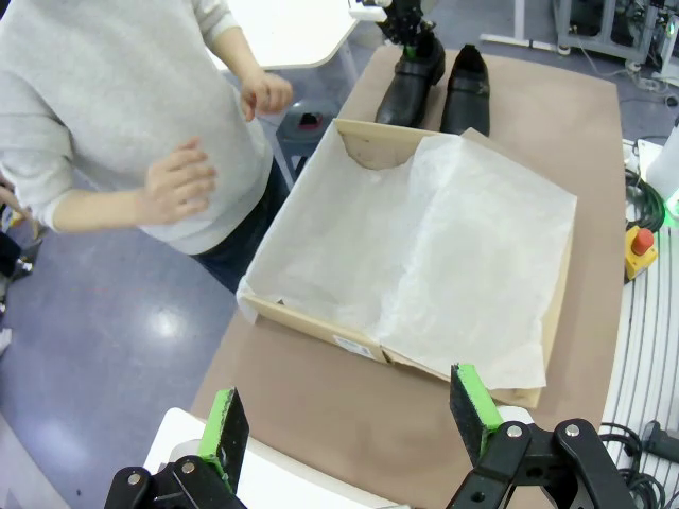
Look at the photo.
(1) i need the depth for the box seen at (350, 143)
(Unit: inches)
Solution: 25.8 in
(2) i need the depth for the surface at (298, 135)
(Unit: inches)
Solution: 58.9 in
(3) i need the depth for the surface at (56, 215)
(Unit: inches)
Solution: 19.3 in
